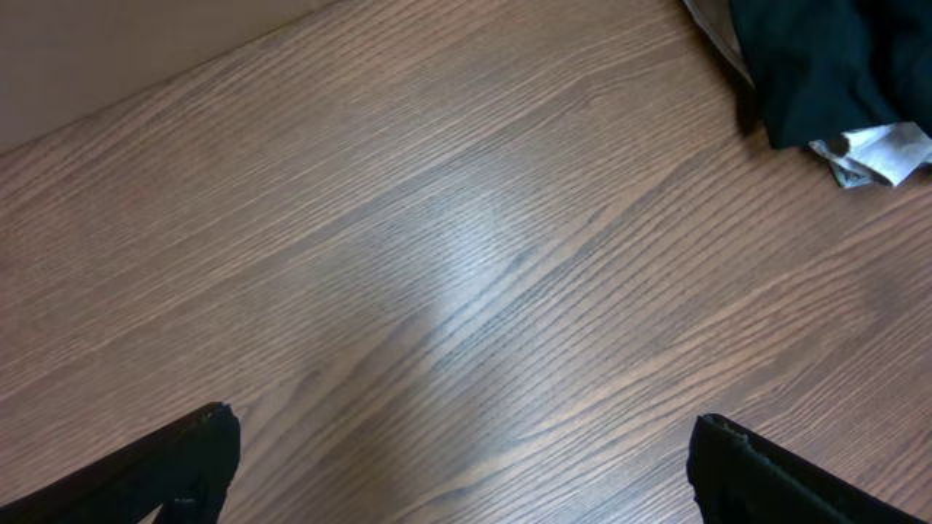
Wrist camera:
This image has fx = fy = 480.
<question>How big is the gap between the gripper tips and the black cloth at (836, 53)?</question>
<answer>39.0 centimetres</answer>
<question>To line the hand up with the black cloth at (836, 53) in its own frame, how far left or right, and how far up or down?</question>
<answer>right 25.7 centimetres, then up 6.0 centimetres</answer>
